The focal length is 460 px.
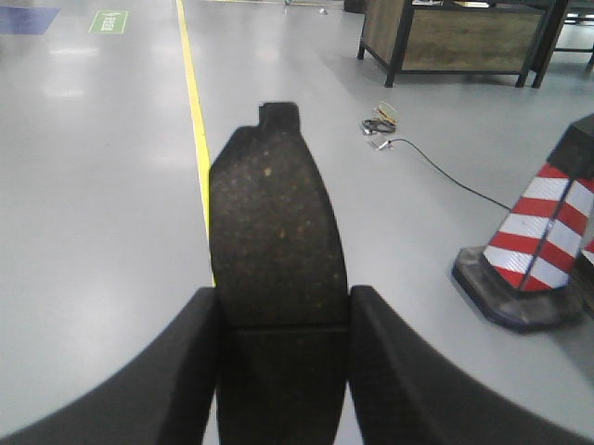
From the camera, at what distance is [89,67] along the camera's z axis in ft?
10.191

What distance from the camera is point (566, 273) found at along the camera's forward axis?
1.487 meters

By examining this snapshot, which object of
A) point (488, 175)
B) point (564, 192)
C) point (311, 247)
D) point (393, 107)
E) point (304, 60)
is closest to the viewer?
point (311, 247)

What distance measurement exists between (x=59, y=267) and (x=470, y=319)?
1363 millimetres

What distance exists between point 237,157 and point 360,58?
387.0cm

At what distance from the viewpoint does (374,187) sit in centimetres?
213.2

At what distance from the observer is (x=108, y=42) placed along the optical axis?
3589mm

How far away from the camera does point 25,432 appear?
6.7cm

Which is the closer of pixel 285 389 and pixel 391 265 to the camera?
pixel 285 389

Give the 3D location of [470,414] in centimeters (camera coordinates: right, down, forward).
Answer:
(2.8, 3.2, 7.0)

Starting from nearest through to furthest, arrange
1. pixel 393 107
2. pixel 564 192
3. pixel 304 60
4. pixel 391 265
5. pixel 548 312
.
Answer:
pixel 564 192
pixel 548 312
pixel 391 265
pixel 393 107
pixel 304 60

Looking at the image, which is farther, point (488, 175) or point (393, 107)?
point (393, 107)

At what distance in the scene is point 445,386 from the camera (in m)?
0.078

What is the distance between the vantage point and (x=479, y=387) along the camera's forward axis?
7.8cm

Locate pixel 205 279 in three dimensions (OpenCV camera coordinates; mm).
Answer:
(-264, 258, 1530)

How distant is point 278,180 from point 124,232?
1.697 m

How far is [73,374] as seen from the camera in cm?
121.8

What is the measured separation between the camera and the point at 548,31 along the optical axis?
10.979 feet

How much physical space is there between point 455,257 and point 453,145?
40.14 inches

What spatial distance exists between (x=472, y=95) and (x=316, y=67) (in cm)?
115.5

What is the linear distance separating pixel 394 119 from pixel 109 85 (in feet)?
5.828

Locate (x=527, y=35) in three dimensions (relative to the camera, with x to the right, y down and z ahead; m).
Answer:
(1.724, -1.187, 3.272)

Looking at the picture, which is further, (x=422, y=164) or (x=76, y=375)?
(x=422, y=164)
